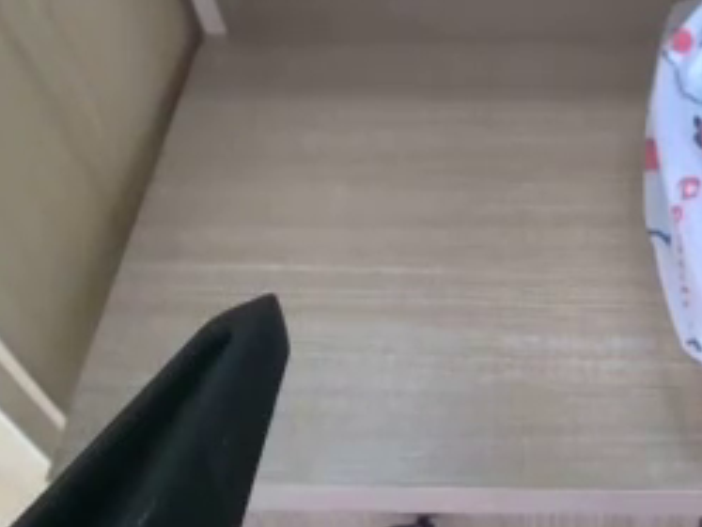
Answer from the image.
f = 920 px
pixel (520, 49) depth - 61 cm
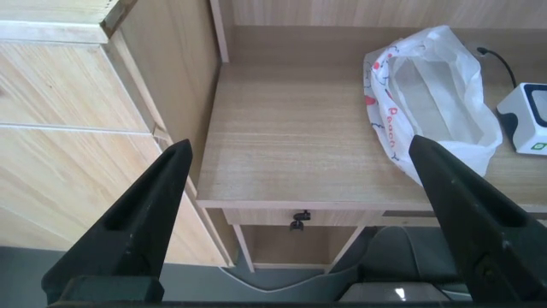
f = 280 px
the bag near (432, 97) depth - 54 cm
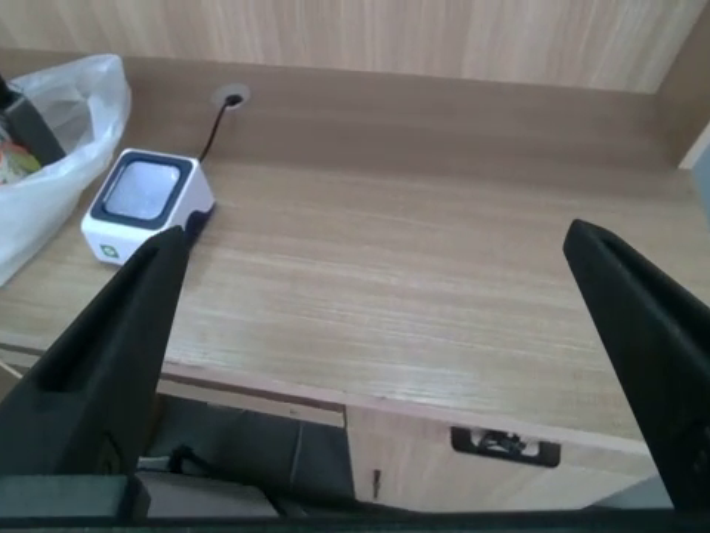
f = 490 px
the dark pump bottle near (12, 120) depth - 51 cm
